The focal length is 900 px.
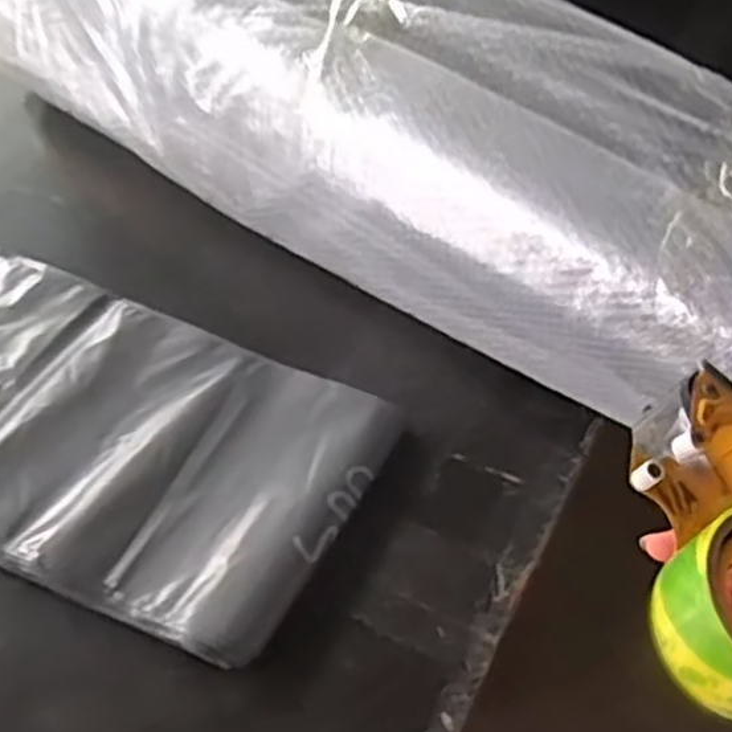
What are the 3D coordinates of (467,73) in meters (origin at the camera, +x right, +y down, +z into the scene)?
(0.073, -0.195, 0.622)

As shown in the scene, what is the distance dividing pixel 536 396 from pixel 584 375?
0.238 ft

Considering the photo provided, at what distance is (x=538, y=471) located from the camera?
0.653m

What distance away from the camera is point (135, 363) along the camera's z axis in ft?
2.434

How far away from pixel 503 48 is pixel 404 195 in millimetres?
119

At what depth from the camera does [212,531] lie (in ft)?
2.108

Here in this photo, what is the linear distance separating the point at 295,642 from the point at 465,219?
302 millimetres

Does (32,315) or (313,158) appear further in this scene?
(32,315)

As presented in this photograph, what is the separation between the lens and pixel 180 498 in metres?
0.662

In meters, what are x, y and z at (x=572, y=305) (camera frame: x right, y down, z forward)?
(0.135, -0.039, 0.572)

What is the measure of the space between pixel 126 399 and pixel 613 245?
0.387 m

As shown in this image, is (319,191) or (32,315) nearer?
(319,191)

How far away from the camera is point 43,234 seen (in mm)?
868

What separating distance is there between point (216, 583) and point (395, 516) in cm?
12.9

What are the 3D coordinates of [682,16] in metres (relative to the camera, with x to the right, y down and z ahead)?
(0.365, -0.400, 1.012)

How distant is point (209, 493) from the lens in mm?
659

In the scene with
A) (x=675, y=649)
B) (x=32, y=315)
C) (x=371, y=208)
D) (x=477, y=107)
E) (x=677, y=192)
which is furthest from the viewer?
(x=32, y=315)

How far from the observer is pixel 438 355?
2.387 feet

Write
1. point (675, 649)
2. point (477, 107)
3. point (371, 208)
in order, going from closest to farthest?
point (675, 649), point (477, 107), point (371, 208)

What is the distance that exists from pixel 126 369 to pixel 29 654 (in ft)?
0.722

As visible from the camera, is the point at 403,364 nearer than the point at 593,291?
No

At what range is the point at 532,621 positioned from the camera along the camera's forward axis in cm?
119.1

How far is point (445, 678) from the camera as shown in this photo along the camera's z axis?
22.51 inches
